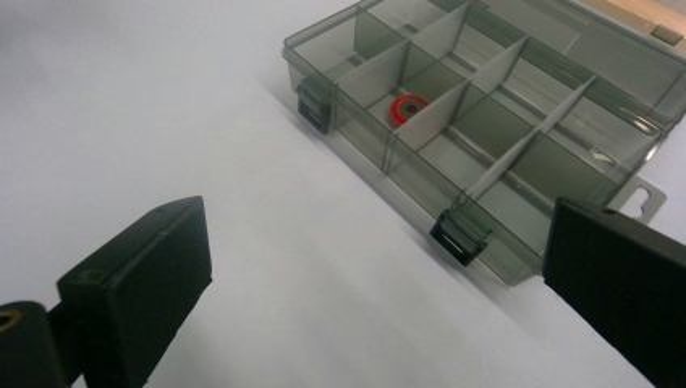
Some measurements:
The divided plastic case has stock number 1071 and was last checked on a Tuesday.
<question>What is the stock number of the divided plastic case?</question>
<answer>Its stock number is 1071.</answer>
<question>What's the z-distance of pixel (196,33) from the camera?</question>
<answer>283 mm</answer>
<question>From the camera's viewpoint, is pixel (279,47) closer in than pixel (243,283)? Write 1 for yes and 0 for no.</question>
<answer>0</answer>
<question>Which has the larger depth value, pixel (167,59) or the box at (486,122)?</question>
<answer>pixel (167,59)</answer>
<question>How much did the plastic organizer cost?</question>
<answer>I can't tell from the photo.</answer>
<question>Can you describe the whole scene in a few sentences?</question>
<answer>A clear, greyish plastic organizer box with several compartments sits open on a white surface. A small red ring-shaped item lies in one of its compartments. Two black gripper fingers reach in from the left and right edges, and something wooden is partly visible in the top right corner.</answer>
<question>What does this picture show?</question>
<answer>It shows a robot gripper's black fingers near an open, see-through compartment box with a small red round item inside, on a white surface.</answer>
